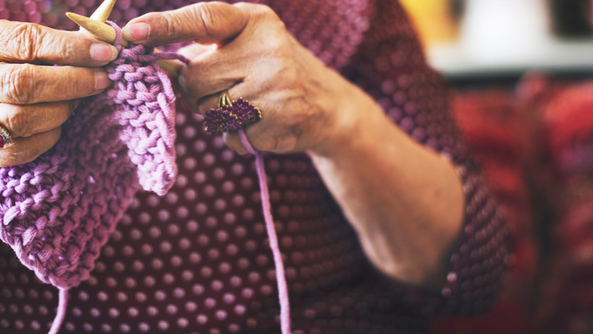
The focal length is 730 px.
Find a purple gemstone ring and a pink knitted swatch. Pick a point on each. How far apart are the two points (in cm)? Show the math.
Purple gemstone ring: pixel (230, 115), depth ≈ 41.9 cm
Pink knitted swatch: pixel (85, 173), depth ≈ 41.1 cm
Offset across the image ≈ 8.8 cm
Depth offset = 41.9 − 41.1 = 0.8 cm
Straight-line distance = √(offset across the image² + depth offset²) = √(8.8² + 0.8²) = 8.8 cm
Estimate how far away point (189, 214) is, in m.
0.525
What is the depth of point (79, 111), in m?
0.395
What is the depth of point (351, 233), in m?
0.618
